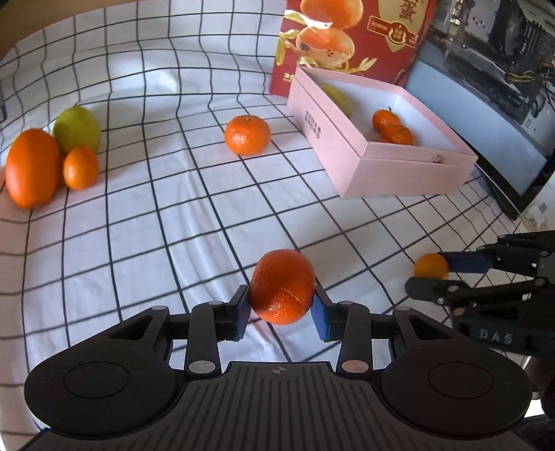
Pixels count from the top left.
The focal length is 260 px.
1. Does a 30 millimetres opening suffice to grasp the loose mandarin seen at (247, 134) across its width? Write 1 for yes and 0 for no.
0
2. Find the depth of the open pink box seen at (399, 170).
Looks like 233 millimetres.
3. Of the two, the green fruit seen at (77, 129) and the red fruit carton seen at (347, 38), which one is farther back?
The more distant is the red fruit carton.
4. What distance is the small orange seen at (431, 265) from the camera at?
About 184 millimetres from the camera.
